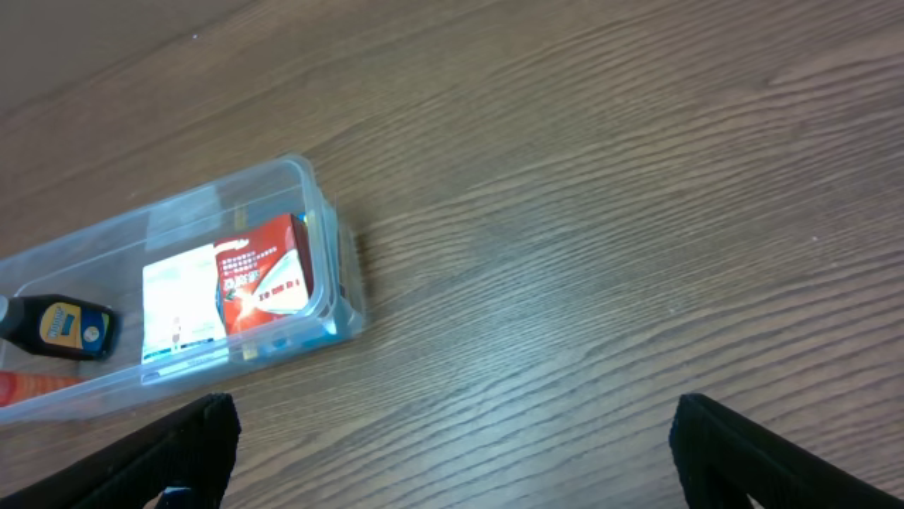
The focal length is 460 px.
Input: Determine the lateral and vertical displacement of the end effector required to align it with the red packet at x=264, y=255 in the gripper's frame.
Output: You'd move 5.7in left and 3.1in down.
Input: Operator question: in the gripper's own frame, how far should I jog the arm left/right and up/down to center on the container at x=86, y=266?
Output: The gripper should go 12.7in left and 4.2in down.
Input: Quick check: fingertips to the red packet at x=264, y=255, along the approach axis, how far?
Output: Close to 9.8in.
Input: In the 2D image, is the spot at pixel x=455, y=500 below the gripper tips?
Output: Yes.
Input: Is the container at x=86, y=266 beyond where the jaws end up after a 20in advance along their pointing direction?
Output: no
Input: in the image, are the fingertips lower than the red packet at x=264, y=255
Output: Yes.
